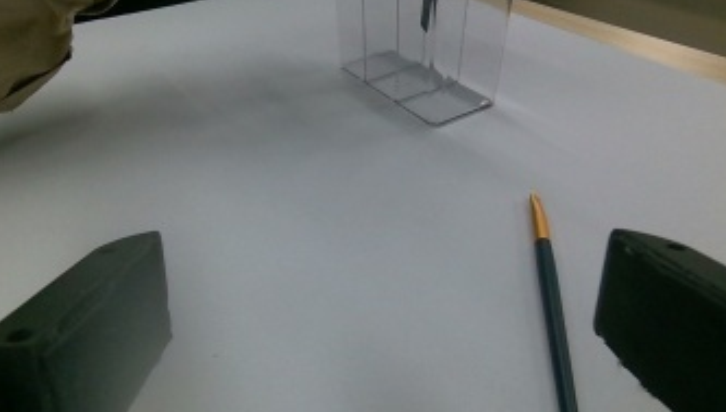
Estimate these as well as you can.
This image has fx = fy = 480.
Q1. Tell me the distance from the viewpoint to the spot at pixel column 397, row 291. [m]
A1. roughly 0.215 m

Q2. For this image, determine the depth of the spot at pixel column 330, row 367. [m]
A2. roughly 0.186 m

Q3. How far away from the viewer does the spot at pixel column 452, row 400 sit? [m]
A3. roughly 0.174 m

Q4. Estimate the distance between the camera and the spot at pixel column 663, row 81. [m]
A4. roughly 0.363 m

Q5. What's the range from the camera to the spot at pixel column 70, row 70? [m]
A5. roughly 0.429 m

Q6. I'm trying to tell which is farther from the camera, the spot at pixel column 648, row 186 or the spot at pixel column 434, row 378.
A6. the spot at pixel column 648, row 186

